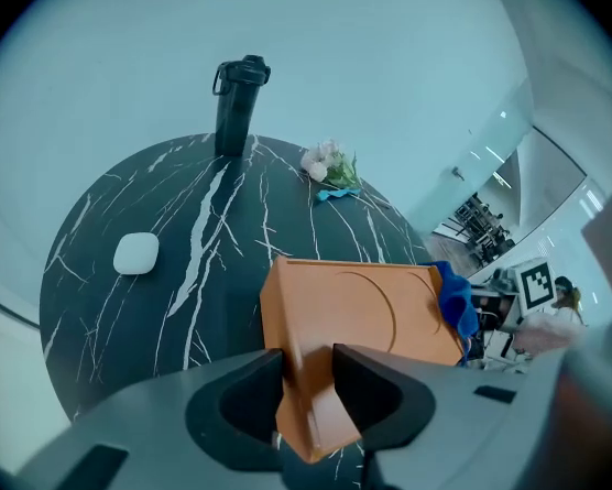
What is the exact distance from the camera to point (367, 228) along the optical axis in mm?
358

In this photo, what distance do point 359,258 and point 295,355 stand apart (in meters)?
0.225

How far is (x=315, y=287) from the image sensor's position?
0.121m

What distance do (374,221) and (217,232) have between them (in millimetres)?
345

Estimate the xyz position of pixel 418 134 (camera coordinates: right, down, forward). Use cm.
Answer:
(86.3, -87.5, 104.0)

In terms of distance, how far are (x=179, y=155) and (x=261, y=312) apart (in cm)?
37.1

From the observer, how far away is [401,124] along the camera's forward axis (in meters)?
0.971

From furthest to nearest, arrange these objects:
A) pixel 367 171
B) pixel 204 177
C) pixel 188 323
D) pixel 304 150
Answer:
1. pixel 367 171
2. pixel 304 150
3. pixel 204 177
4. pixel 188 323

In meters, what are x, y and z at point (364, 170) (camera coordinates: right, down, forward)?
(0.465, -0.604, 1.249)

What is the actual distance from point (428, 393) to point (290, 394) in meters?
0.087

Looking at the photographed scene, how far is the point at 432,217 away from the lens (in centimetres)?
191.4

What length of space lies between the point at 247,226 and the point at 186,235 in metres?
0.084

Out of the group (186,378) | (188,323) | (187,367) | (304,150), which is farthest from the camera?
(304,150)

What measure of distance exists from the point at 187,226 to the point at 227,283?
102 mm

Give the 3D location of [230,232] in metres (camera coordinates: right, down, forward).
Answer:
(-0.103, -0.018, 0.218)

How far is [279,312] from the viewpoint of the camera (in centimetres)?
10.4

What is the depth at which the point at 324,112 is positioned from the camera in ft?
2.819

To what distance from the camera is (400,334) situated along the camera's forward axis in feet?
0.403

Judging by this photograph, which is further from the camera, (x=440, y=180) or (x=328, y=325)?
(x=440, y=180)

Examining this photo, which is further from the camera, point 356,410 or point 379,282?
point 379,282

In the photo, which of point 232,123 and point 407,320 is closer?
point 407,320

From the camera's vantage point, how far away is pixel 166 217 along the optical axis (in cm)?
19.3

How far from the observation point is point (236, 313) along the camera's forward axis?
0.156 meters
